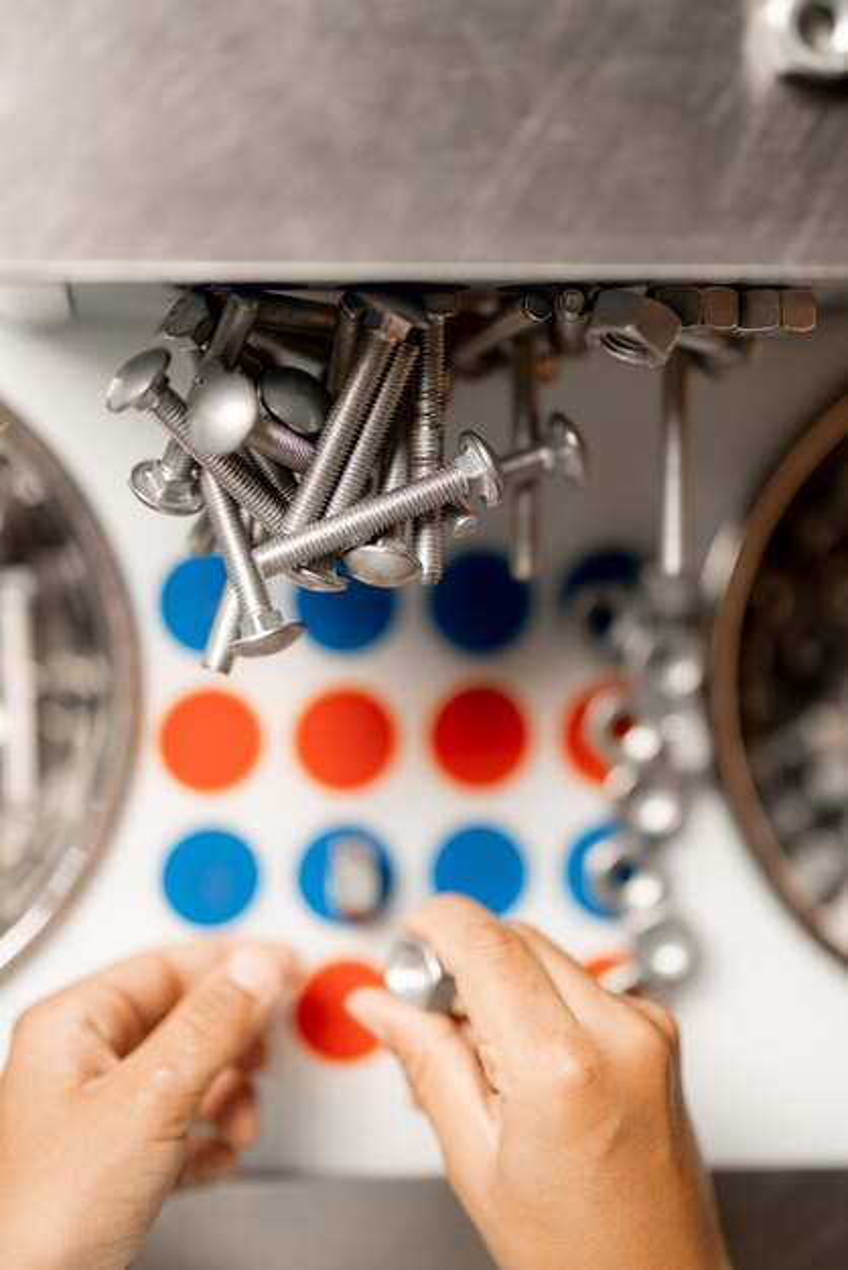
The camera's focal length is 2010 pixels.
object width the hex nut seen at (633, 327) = 1.7 centimeters.
